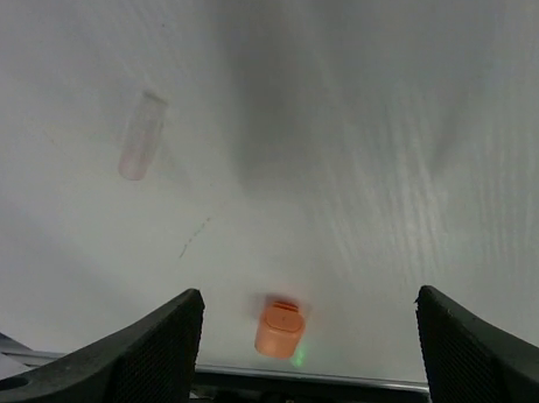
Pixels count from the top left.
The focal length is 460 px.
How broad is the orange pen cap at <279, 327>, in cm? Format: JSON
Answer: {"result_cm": 2.2}
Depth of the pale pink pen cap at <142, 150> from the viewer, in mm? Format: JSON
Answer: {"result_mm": 161}
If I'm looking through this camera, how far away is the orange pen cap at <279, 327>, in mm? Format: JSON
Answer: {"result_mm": 231}
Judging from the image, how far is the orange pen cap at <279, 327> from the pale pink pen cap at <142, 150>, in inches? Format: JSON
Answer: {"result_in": 4.4}
